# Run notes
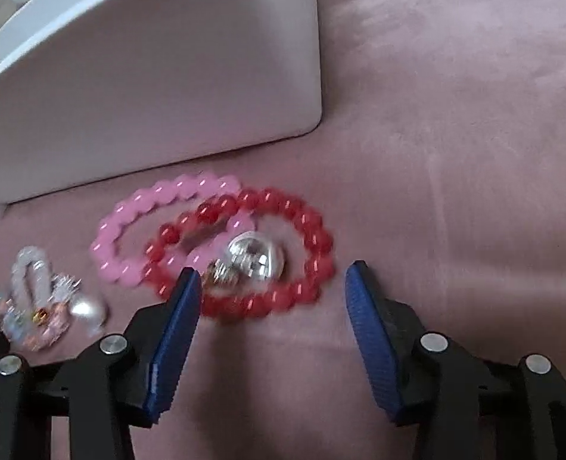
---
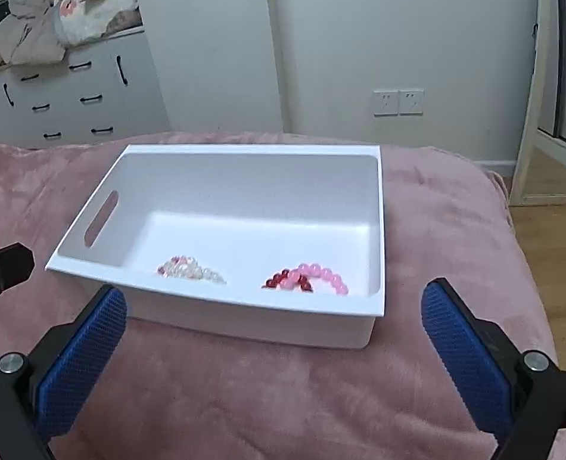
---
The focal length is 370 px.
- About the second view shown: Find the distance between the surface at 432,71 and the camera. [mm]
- 1036 millimeters.
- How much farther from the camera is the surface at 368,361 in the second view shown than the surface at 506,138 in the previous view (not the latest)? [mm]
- 194 millimeters.
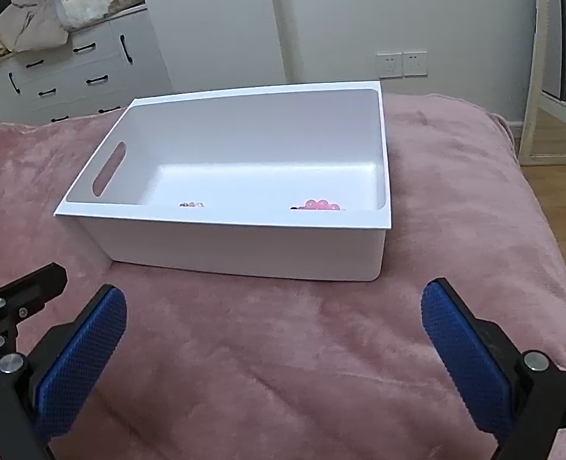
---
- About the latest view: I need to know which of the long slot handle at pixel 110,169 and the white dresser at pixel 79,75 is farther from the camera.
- The white dresser.
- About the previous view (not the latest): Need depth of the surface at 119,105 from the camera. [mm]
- 1448 millimeters.
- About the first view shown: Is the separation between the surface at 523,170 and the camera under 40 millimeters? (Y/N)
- N.
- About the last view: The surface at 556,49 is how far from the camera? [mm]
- 1310 millimeters.
